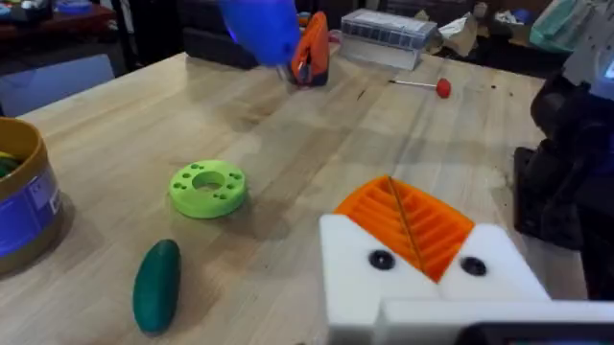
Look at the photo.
does the camera sit more than 69 cm from the dark green vegetable at 156,286 No.
What depth does the camera see the blue bucket at 23,207 at? Close to 29.5 cm.
How do pixel 449,191 and pixel 207,18 compare, which is closer to the camera? Pixel 449,191, I think.
Who's farther from the camera here, pixel 416,285 or pixel 460,172? Pixel 460,172, by depth.
Quick one: depth of pixel 457,162? Looks like 51.6 cm.
